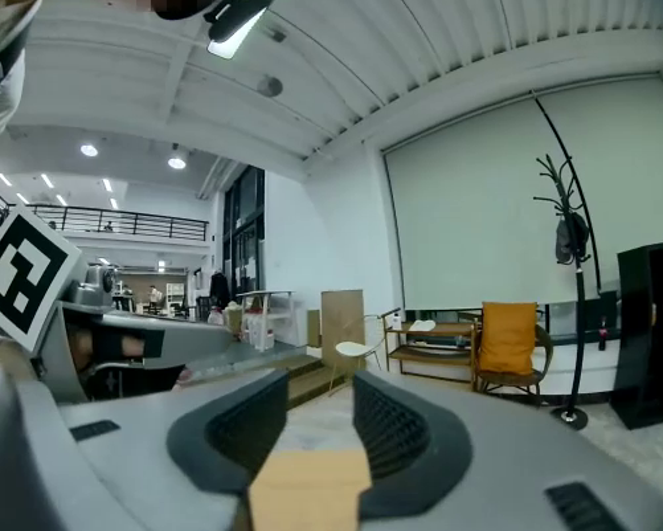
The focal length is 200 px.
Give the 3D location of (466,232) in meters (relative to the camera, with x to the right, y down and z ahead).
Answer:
(1.257, -0.308, 1.679)

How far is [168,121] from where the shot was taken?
4.744ft

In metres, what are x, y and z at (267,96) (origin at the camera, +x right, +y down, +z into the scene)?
(-0.494, -1.397, 1.302)

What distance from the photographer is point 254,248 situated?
4846 mm

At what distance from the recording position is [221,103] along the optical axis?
1618 millimetres

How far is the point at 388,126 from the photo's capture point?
197.0cm

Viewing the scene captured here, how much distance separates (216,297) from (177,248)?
2.85m

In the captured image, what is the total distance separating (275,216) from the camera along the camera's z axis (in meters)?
3.55

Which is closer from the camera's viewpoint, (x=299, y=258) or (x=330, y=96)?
(x=330, y=96)

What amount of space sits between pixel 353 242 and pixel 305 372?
1619 millimetres

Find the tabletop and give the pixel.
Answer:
(305, 494)

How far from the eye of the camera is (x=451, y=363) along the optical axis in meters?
1.25

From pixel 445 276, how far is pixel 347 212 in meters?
1.33

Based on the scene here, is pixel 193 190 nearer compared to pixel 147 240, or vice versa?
pixel 147 240

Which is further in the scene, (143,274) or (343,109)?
(143,274)

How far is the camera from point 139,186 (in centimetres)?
525.0

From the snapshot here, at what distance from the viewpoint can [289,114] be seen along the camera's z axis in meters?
1.97

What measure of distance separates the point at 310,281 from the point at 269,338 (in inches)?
38.20
